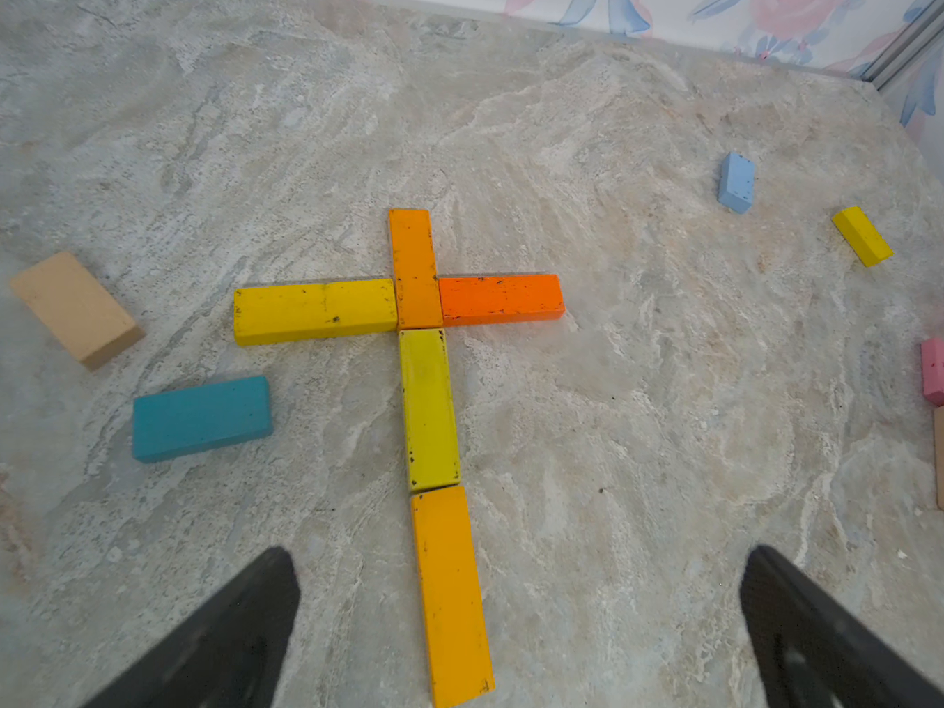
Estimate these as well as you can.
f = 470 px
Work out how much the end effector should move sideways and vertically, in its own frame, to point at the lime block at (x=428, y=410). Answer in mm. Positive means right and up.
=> [-55, -91]
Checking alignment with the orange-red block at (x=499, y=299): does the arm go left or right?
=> left
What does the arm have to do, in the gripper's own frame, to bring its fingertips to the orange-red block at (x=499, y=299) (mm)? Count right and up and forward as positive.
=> [-17, -58, 223]
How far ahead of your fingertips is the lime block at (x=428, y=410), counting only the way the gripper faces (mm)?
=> 155
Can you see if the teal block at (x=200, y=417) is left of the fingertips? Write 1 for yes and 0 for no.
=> 1
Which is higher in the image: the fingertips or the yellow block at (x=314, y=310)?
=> the yellow block at (x=314, y=310)
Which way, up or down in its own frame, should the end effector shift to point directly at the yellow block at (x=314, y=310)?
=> down
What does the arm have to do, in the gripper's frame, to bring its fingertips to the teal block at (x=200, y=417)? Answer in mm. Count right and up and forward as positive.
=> [-164, -70, 125]
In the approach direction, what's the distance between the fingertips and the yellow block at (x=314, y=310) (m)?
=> 0.184
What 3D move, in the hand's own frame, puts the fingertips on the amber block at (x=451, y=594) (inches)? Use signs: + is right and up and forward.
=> [-1.4, -5.7, 3.4]
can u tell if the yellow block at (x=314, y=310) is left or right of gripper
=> left
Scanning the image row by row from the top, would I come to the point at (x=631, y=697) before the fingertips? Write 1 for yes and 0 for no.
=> 0
